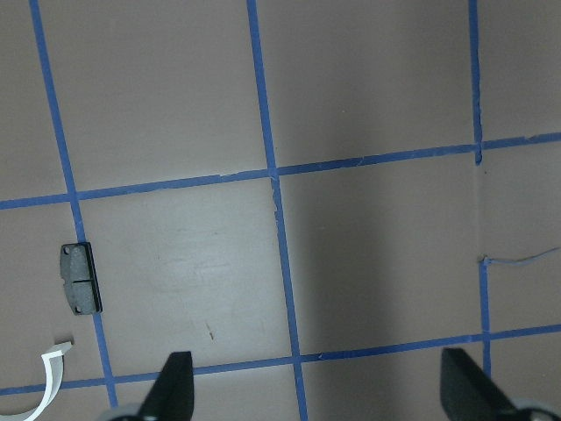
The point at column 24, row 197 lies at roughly 48.1 centimetres from the camera.
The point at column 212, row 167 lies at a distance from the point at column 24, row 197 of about 22.6 centimetres.
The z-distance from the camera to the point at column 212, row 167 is 47.7 centimetres.
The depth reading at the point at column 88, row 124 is 46.8 centimetres.
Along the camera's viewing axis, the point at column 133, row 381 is 52.1 centimetres out.
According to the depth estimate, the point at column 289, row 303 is 50.5 centimetres from the camera.
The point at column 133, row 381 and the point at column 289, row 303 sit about 22.6 centimetres from each other.
